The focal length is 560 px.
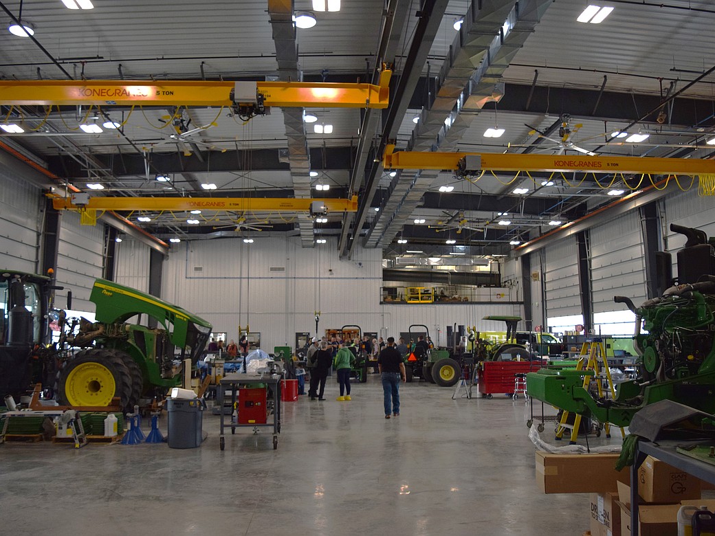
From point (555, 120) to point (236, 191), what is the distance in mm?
12050

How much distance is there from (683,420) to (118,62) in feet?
38.6

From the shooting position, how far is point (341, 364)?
1387 cm

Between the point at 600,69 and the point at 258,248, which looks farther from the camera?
the point at 258,248

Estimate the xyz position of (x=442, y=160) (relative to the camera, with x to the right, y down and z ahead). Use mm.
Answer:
(1877, -2377, 12305)

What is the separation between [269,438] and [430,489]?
140 inches

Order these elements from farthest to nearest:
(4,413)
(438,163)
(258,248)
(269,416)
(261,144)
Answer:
(258,248) > (261,144) > (438,163) > (269,416) > (4,413)

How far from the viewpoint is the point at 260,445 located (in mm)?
7711

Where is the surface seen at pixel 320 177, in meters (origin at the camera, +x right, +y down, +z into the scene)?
(-1.23, -3.03, 18.64)

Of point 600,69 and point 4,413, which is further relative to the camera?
point 600,69

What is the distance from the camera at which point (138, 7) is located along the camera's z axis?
9211 mm

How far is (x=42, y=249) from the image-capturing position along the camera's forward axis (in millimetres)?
16876

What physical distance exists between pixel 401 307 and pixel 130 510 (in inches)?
881

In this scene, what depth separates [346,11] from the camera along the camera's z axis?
9.33 meters

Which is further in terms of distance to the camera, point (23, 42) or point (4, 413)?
point (23, 42)

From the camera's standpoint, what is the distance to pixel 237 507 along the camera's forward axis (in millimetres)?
4836

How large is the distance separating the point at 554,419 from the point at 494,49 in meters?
6.15

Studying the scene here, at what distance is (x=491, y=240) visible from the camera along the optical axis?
27031mm

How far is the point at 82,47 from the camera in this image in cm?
1052

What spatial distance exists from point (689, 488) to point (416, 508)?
238 centimetres

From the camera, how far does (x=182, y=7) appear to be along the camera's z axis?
9.22m

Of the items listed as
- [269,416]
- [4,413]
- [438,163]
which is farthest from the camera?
[438,163]

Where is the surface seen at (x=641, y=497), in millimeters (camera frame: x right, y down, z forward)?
(1544, 1248, 3023)
